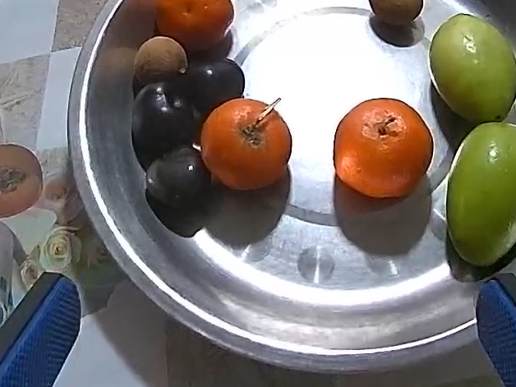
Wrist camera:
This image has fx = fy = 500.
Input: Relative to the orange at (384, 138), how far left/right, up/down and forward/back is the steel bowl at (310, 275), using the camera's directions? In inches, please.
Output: left: 1.0, down: 2.2 and forward: 0.5
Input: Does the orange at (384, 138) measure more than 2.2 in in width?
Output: no
